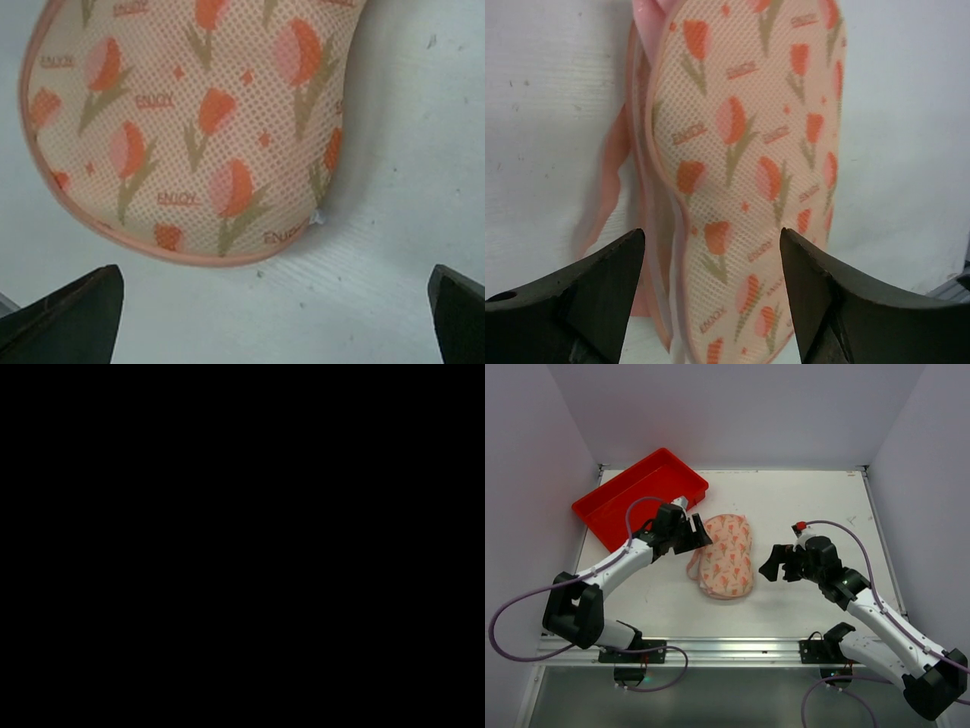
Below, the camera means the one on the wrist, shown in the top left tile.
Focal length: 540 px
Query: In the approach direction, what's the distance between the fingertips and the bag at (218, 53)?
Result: approximately 5.2 inches
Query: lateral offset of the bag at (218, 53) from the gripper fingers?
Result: left: 1.0 inches
